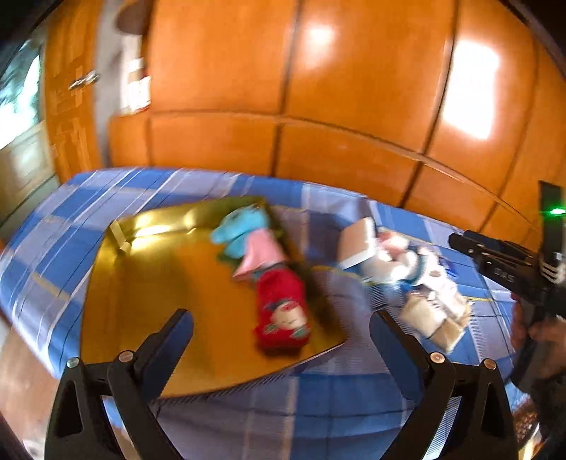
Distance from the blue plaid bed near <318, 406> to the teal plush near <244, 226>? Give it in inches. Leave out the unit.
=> 9.7
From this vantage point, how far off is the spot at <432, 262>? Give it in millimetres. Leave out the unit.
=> 303
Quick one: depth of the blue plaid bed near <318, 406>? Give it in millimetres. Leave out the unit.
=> 181
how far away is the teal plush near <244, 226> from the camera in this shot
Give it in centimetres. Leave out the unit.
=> 29.9
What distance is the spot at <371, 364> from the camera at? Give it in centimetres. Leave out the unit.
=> 21.9
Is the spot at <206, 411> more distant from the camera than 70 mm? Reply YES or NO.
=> YES
